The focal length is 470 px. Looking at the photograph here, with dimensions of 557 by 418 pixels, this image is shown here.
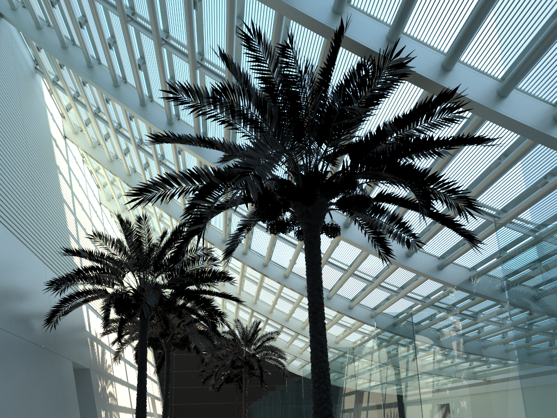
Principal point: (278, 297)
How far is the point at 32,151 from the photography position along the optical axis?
1411 centimetres

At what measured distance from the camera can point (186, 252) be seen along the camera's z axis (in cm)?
1255

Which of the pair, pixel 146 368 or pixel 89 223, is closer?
pixel 146 368

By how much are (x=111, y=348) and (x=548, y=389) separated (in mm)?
17168

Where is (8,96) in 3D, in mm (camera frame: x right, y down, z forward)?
(-7315, -5444, 12870)

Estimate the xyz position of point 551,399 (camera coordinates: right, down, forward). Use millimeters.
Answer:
(1824, 685, 3170)

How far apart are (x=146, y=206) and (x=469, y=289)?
20.3m

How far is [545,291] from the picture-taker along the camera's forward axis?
11.1 feet

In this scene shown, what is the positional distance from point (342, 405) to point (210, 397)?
28.3 metres

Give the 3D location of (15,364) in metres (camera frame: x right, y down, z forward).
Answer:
(-5.20, 1.32, 9.37)

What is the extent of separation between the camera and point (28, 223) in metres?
12.2

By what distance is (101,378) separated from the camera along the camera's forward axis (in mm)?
16685

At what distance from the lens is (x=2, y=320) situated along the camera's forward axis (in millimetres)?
9219

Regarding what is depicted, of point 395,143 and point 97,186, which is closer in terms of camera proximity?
point 395,143

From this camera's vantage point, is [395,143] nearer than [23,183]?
Yes

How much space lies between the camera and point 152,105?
13.5 meters

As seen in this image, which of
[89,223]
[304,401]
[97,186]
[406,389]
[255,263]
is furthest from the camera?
[97,186]

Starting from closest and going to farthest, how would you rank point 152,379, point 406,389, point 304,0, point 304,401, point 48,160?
point 406,389 → point 304,0 → point 304,401 → point 48,160 → point 152,379

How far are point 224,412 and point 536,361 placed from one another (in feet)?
111

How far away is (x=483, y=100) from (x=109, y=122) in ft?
41.9

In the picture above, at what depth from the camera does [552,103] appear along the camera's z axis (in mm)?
7544

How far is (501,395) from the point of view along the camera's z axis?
4.26 metres

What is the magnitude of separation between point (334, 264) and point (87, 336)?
8.68m
